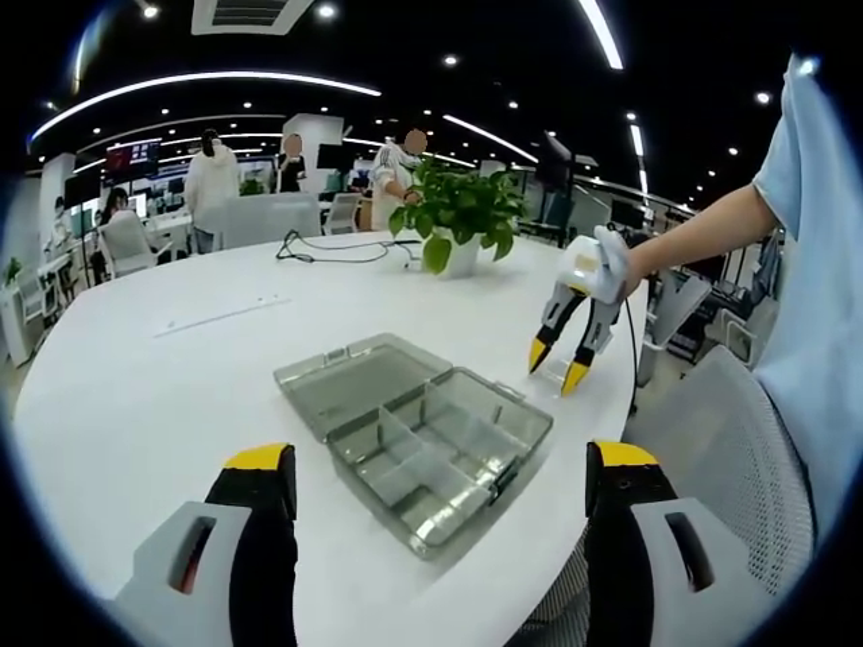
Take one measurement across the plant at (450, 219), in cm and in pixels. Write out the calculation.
Actual size: about 30.5 cm
Edges: (397, 210), (516, 230)
Apparent size = sqrt((516 - 397)^2 + (230 - 210)^2) = 121 px
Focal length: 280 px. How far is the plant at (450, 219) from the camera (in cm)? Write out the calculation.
Depth = focal length * actual size / apparent size = 280 * 30.5 / 121 = 70.6 cm
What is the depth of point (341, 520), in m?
0.166
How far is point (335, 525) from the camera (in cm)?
16.1
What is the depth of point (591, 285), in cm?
25.8
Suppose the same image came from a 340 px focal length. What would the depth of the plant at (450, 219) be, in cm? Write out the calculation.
Depth = focal length * actual size / apparent size = 340 * 30.5 / 121 = 85.7 cm
